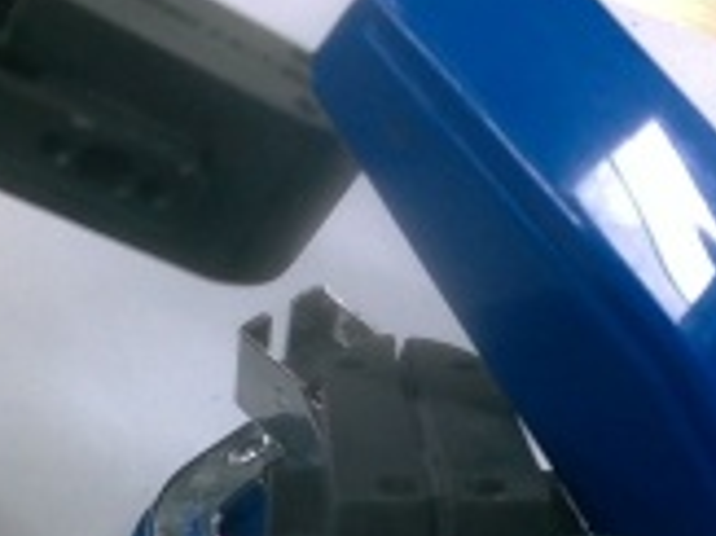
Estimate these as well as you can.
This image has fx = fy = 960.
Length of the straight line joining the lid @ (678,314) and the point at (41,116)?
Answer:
approx. 60 mm
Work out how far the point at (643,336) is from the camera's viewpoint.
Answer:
approx. 69 mm
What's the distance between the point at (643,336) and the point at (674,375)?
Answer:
approx. 3 mm
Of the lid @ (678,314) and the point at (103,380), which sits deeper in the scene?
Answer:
the point at (103,380)
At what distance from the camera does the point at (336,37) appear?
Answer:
approx. 90 mm
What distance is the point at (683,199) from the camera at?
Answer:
approx. 75 mm
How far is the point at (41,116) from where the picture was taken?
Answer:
approx. 92 mm
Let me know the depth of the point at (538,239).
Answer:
approx. 74 mm
